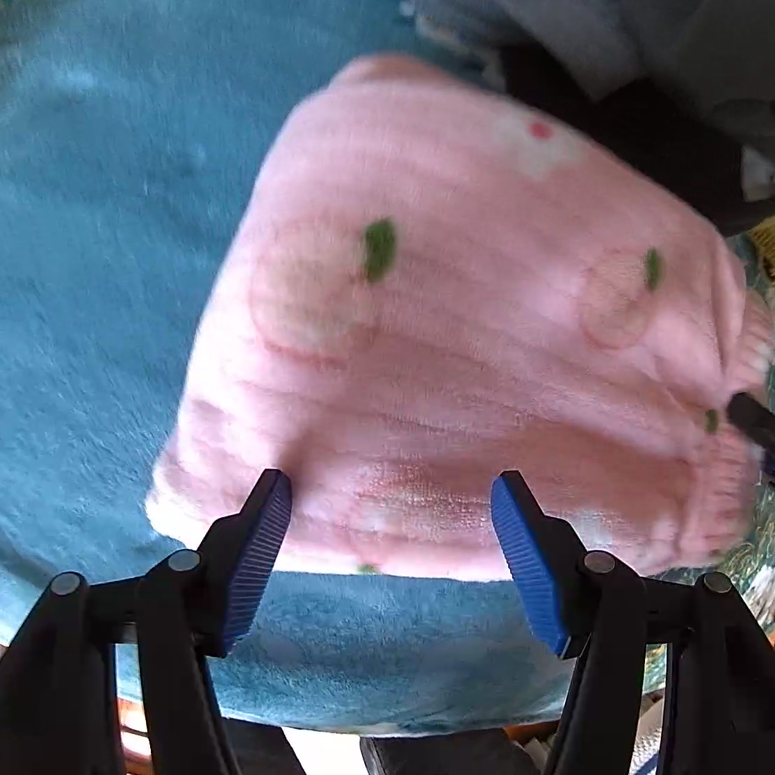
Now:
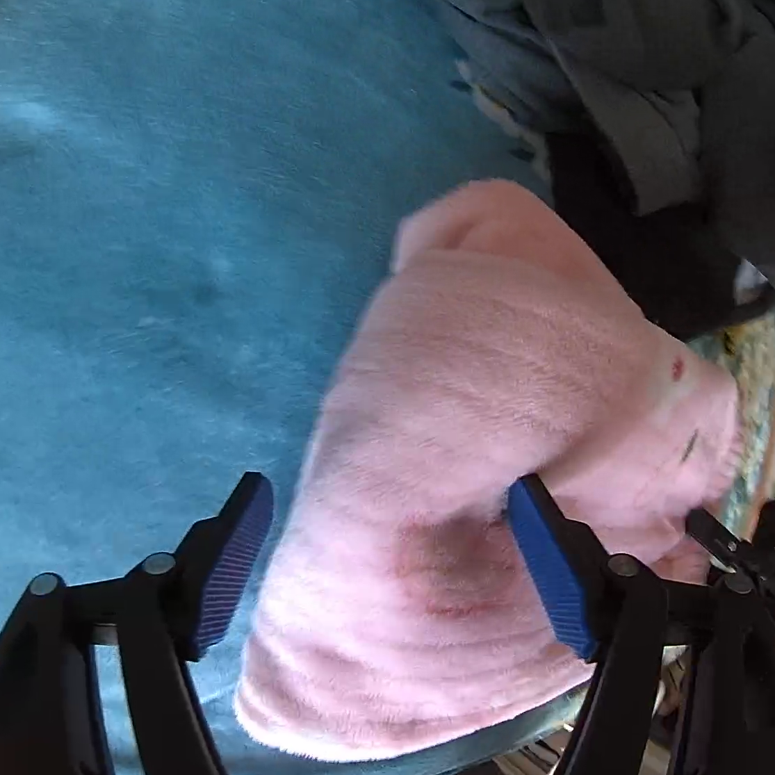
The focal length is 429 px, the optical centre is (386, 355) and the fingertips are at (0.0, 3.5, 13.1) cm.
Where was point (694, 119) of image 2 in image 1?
[612, 0]
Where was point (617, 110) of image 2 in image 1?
[538, 8]
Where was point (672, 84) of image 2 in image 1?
out of view
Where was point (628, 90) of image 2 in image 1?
out of view
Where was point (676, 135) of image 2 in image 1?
[597, 16]
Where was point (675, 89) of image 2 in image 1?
out of view
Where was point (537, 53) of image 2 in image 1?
out of view
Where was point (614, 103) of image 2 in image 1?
[535, 4]
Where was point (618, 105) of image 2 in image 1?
[539, 4]
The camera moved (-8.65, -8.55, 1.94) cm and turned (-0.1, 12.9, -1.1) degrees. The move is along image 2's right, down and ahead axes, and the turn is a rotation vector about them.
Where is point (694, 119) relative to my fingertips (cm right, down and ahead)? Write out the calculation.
Same point in image 1: (612, 0)
Lens distortion: too large to triangulate
Depth ~ 17.4 cm
Right of the camera ~ 18.0 cm
Down from the camera ~ -13.8 cm
From the fingertips = (right, down, depth) - fingertips = (18.0, -13.8, 17.4) - (0.0, 3.5, 13.1) = (18.0, -17.3, 4.3) cm
If I closed now, would that point be between the fingertips? no
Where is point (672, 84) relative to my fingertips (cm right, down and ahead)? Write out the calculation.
Same point in image 1: out of view, so can't triangulate
Depth ~ 16.4 cm
Right of the camera ~ 16.1 cm
Down from the camera ~ -15.3 cm
From the fingertips = (right, down, depth) - fingertips = (16.1, -15.3, 16.4) - (0.0, 3.5, 13.1) = (16.1, -18.8, 3.3) cm
If I closed now, would that point be between the fingertips? no
